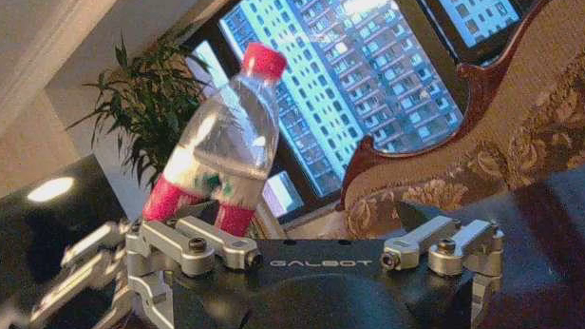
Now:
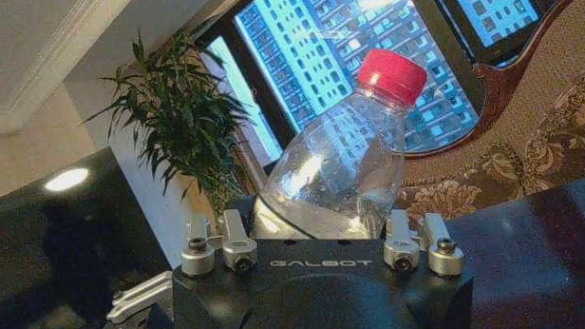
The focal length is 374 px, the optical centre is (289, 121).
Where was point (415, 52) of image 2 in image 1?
[401, 55]
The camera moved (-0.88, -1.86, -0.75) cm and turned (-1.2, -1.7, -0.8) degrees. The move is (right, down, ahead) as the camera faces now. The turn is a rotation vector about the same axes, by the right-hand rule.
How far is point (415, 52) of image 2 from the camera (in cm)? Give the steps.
Same point in image 1: (401, 55)
Lens distortion: small
Corrected for the turn = (401, 55) rotated by (1.2, 1.7, 0.8) degrees = (415, 48)
Shift in y = 48 − 52 = -4 px, too small to triangulate
Estimated depth ≈ 174.3 cm
